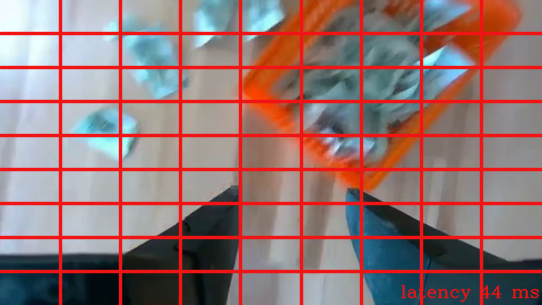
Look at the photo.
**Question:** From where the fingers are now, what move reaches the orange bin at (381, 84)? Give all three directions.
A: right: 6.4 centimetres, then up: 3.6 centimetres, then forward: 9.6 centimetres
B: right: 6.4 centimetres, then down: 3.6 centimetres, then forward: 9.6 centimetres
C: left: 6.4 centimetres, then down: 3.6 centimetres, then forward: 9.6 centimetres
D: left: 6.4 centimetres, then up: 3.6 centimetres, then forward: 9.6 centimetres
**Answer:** A: right: 6.4 centimetres, then up: 3.6 centimetres, then forward: 9.6 centimetres

